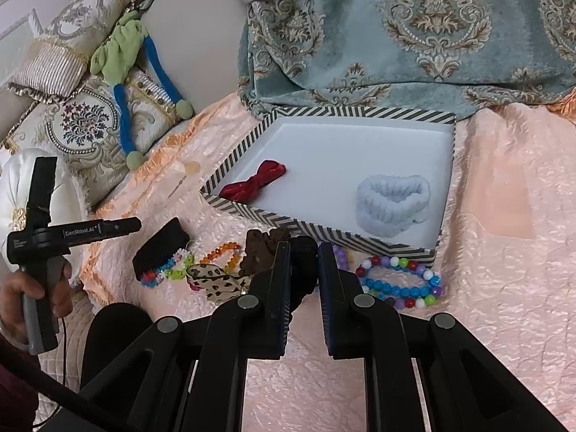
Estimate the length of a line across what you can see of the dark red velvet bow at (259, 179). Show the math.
True span ≈ 9.6 cm
Endpoints: (227, 200), (283, 164)
Span in the image = sqrt((283 - 227)^2 + (200 - 164)^2) = 67 px
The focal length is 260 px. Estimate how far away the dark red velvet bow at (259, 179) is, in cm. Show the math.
Distance = focal length * true span / span in the image = 260 * 9.6 / 67 = 37.3 cm
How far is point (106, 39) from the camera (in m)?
0.67
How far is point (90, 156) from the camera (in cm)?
59.6
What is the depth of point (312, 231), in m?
0.27
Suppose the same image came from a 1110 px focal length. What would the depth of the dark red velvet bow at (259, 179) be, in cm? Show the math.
Distance = focal length * true span / span in the image = 1110 * 9.6 / 67 = 159.0 cm
